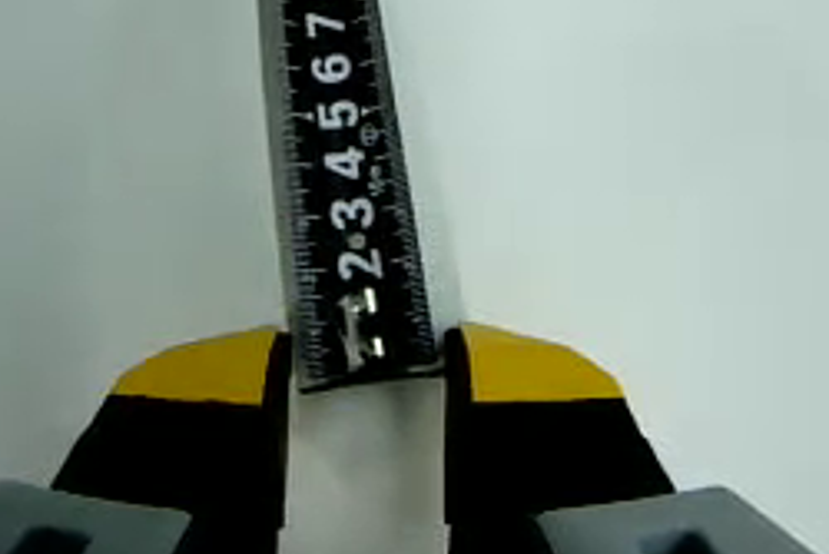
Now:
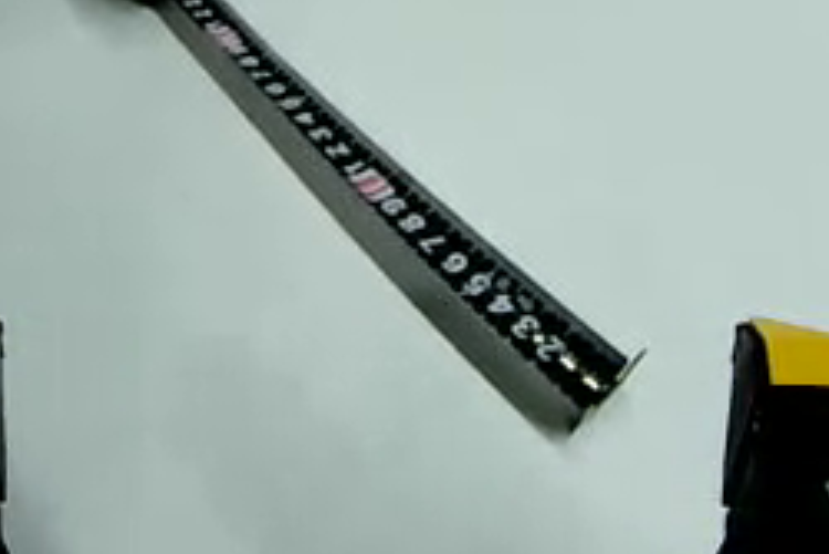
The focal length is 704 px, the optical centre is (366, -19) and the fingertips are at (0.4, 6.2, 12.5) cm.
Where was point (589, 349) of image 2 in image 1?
[406, 299]
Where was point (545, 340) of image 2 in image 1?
[363, 248]
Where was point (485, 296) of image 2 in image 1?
[335, 139]
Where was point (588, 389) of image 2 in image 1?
[370, 347]
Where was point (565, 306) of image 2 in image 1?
[414, 218]
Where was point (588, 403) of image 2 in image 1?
[363, 363]
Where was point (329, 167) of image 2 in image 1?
out of view
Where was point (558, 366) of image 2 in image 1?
[354, 294]
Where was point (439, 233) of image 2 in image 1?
[342, 16]
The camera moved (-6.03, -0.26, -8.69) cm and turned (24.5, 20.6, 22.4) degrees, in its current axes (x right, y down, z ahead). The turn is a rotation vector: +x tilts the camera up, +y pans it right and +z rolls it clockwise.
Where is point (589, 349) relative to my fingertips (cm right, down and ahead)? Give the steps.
Same point in image 1: (406, 299)
Lens distortion: too large to triangulate
Estimated depth ≈ 16.9 cm
Right of the camera ≈ 6.2 cm
Down from the camera ≈ 10.2 cm
Offset = (right, down, depth) − fingertips = (6.2, 10.2, 16.9) − (0.4, 6.2, 12.5) = (5.8, 4.0, 4.4) cm
Between the fingers? no
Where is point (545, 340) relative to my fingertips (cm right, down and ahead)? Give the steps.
Same point in image 1: (363, 248)
Lens distortion: too large to triangulate
Estimated depth ≈ 17.3 cm
Right of the camera ≈ 5.0 cm
Down from the camera ≈ 9.9 cm
Offset = (right, down, depth) − fingertips = (5.0, 9.9, 17.3) − (0.4, 6.2, 12.5) = (4.6, 3.7, 4.8) cm
Between the fingers? no
